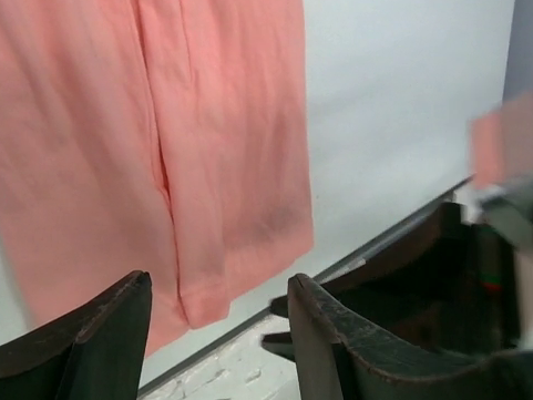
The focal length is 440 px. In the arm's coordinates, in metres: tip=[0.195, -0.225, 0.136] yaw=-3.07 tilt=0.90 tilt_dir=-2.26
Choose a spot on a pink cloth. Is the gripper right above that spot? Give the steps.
Pink cloth: at (126, 92)
Where the gripper would land: (77, 213)
Gap right in the image ≈ 0.032 m
Gap up in the image ≈ 0.065 m
Image right, in the arm's axes = (cos(yaw), sin(yaw)) = (cos(-3.07), sin(-3.07)) = (-0.997, -0.072)
Image up, in the arm's axes = (-sin(yaw), cos(yaw)) = (0.072, -0.997)
Move = gap right × image right + gap up × image up = 0.032 × (-0.997, -0.072) + 0.065 × (0.072, -0.997) = (-0.027, -0.067) m
Goal = tip + move = (0.195, -0.225) + (-0.027, -0.067) = (0.168, -0.292) m
Distance to move = √((-0.027)² + (-0.067)²) = 0.072 m
Lined up (within 0.02 m)? 0.072 ≥ 0.02, so no
